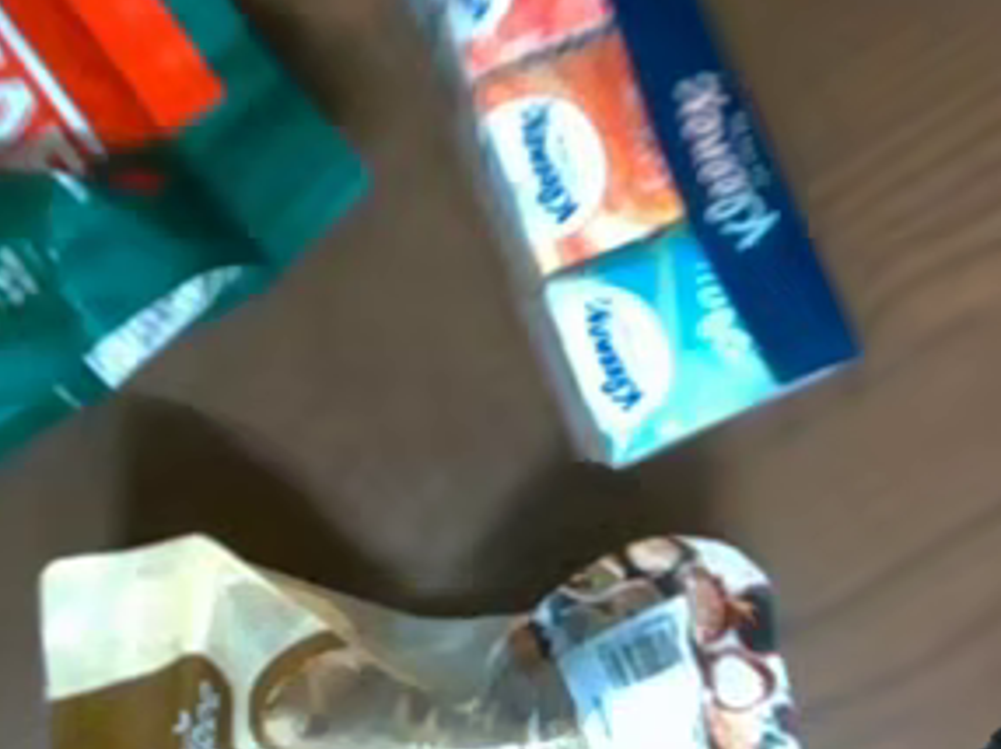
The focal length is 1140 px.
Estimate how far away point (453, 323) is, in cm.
35.2
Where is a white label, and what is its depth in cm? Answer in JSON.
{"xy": [544, 138], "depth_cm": 28.7}
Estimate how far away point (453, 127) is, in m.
0.349
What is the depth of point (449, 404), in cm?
35.3
